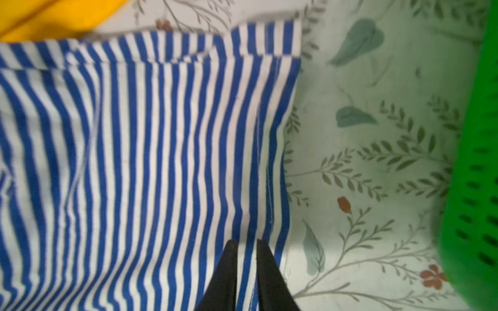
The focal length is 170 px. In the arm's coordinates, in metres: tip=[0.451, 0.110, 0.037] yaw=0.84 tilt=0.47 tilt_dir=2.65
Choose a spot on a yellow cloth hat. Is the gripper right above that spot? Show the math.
Yellow cloth hat: at (44, 12)
Going straight down, the gripper lands at: (248, 238)
Offset right in the image ≈ -0.123 m
Offset up in the image ≈ 0.130 m
Image right, in the arm's axes = (cos(yaw), sin(yaw)) = (cos(0.84), sin(0.84)) = (0.667, 0.745)
Image up, in the arm's axes = (-sin(yaw), cos(yaw)) = (-0.745, 0.667)
Move = offset right · image right + offset up · image up = -0.123 · (0.667, 0.745) + 0.130 · (-0.745, 0.667) = (-0.179, -0.005) m
New position = tip + move = (0.451, 0.110) + (-0.179, -0.005) = (0.272, 0.105) m
Length of the move = √((-0.179)² + (-0.005)²) = 0.179 m
Lined up (within 0.02 m)? 0.179 ≥ 0.02, so no
